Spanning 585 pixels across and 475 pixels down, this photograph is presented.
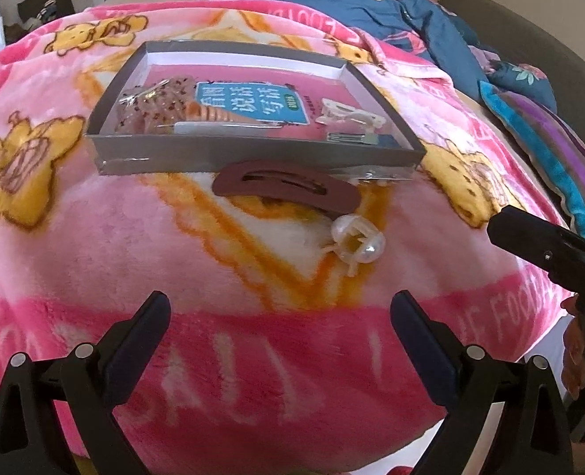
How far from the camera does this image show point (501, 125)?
0.574 meters

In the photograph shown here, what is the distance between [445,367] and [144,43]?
421mm

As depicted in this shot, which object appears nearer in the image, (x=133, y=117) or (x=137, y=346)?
(x=137, y=346)

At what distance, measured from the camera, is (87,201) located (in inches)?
6.14

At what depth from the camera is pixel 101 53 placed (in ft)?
0.915

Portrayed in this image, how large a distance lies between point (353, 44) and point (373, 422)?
25.52 inches

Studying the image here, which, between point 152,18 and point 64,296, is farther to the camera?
point 152,18

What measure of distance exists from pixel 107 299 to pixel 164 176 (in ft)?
0.341

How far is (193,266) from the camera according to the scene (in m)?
0.154

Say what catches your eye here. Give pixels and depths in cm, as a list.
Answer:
- grey shallow box (253, 156): 19.7 cm
- pink blanket (103, 248): 14.1 cm
- brown hair clip (286, 189): 18.6 cm

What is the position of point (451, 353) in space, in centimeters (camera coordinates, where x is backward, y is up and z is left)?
(-6.8, -3.6, -4.9)

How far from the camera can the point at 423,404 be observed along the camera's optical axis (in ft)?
0.475

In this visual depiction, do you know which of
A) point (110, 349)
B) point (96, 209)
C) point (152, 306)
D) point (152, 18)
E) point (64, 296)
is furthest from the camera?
point (152, 18)

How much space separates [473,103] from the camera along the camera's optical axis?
58.5 centimetres

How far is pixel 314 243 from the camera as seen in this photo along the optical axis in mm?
187

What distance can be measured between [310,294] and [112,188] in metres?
0.161

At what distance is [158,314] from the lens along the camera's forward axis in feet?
0.306

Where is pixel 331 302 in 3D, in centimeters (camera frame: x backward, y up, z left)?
(-16.5, -4.1, -2.4)
